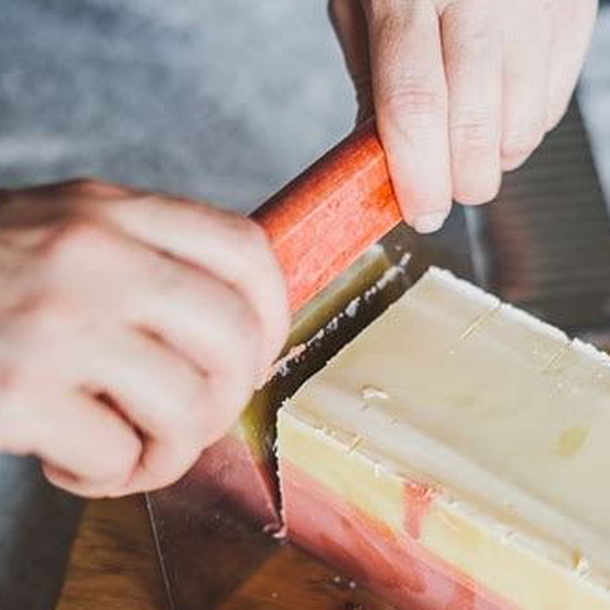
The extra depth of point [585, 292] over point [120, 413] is 236 millimetres.
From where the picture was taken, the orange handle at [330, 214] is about 597 millimetres away.
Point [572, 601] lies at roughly 589 millimetres from the camera.
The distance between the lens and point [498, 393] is 626 millimetres.
